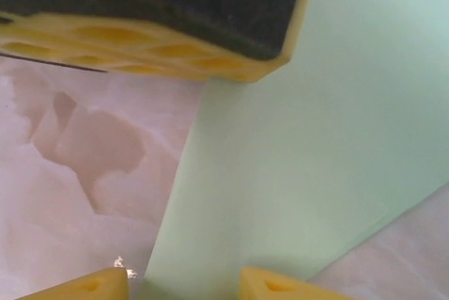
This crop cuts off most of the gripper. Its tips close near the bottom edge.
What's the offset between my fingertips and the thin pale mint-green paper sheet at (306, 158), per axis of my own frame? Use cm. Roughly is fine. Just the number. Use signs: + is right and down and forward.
(4, -2, 3)
